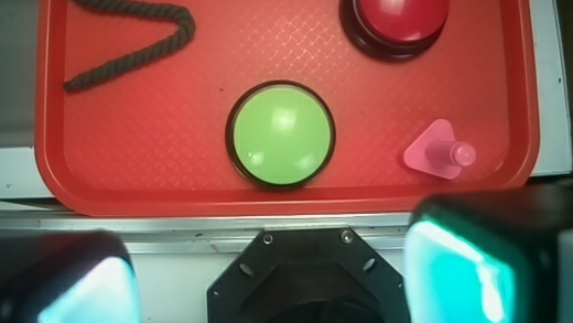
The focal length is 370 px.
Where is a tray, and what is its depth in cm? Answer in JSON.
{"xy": [130, 147], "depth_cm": 29.0}
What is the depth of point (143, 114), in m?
0.292
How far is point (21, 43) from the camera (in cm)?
29.8
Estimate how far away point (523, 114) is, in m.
0.286
